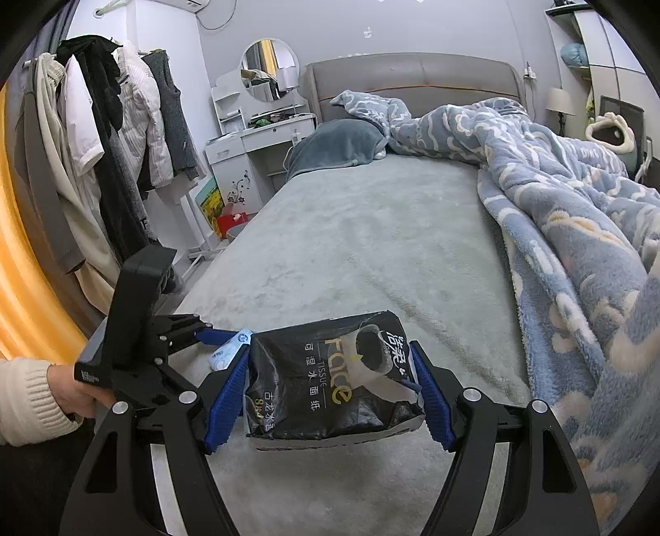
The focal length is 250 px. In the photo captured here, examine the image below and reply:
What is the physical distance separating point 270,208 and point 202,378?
486 mm

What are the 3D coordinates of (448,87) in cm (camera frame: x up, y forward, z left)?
(122.5, 115.3, -76.9)

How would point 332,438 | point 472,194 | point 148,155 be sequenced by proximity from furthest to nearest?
point 148,155
point 472,194
point 332,438

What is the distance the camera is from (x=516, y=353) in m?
0.169

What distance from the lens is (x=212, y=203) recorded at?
5.100 ft

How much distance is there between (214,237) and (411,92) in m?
1.592

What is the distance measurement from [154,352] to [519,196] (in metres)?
0.472

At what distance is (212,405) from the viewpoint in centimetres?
6.9

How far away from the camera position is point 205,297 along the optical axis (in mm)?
346

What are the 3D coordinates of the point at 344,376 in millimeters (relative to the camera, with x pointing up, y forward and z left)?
(-38, 93, -6)

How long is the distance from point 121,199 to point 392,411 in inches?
31.81

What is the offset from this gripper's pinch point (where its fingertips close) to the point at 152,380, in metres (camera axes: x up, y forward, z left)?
(-0.035, 0.004, 0.123)

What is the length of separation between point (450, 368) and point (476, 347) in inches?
1.23

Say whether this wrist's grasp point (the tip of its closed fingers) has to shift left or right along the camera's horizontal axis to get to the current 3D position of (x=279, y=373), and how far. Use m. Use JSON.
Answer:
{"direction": "left", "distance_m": 0.021}

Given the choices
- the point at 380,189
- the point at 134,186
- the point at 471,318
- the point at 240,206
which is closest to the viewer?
the point at 471,318

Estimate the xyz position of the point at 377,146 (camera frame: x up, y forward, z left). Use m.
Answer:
(0.504, 0.867, -0.186)

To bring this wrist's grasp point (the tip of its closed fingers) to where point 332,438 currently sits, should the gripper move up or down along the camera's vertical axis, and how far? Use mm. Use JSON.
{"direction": "down", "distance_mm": 22}

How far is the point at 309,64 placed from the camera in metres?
1.261

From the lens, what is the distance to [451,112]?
610 mm

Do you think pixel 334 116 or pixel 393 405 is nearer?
pixel 393 405

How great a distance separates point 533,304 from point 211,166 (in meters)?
1.857

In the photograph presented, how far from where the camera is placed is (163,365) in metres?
0.154

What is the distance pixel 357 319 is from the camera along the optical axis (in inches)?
4.43

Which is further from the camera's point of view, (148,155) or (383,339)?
(148,155)

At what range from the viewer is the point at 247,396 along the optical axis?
91mm

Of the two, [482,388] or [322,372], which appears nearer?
[322,372]

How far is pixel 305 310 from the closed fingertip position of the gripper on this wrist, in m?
0.149
